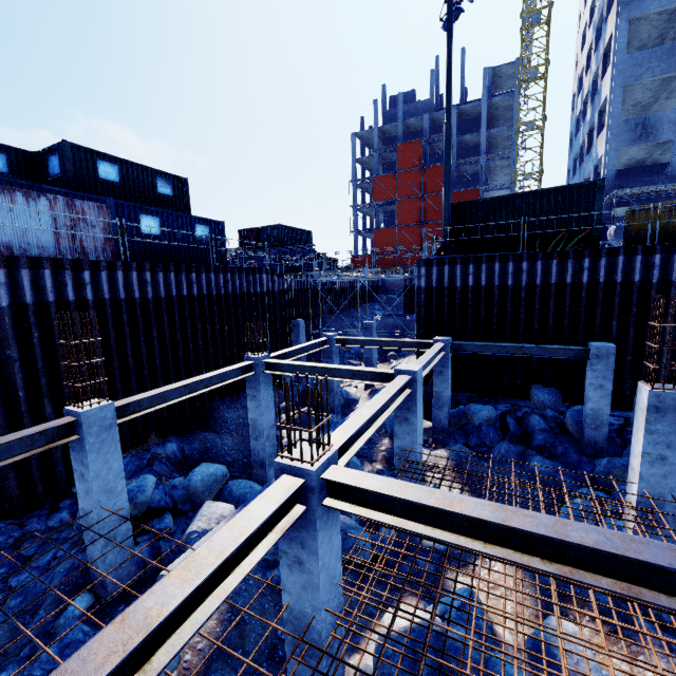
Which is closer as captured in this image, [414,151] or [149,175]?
[149,175]

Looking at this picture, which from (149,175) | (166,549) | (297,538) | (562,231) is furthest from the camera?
(149,175)

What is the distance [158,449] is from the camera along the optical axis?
12.0 meters

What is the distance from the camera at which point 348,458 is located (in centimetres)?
523

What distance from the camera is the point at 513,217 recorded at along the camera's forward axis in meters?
14.6

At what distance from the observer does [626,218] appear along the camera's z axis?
1383 cm

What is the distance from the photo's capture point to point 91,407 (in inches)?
254

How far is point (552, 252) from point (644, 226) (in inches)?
164

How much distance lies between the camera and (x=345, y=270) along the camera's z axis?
23875 mm

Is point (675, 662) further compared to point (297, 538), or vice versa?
point (675, 662)

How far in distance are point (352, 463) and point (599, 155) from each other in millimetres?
29590

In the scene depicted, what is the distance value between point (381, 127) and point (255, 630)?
2448 inches

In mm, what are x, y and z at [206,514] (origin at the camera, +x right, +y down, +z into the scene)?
(-3274, 4404, 8414)

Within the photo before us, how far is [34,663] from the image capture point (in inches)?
229

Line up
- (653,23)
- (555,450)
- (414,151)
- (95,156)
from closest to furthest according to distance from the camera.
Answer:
(555,450) < (95,156) < (653,23) < (414,151)

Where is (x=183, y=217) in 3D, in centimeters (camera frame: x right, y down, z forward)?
(-742, -580, 1620)

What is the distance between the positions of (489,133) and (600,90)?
24191mm

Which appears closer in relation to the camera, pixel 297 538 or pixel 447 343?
pixel 297 538

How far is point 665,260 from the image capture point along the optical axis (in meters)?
11.6

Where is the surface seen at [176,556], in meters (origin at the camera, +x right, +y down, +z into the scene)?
(-3.78, 5.12, 7.94)

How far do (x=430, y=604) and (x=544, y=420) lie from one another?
26.4 feet

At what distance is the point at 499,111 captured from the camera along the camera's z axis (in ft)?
164

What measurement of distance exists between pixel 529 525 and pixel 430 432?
11.1 m
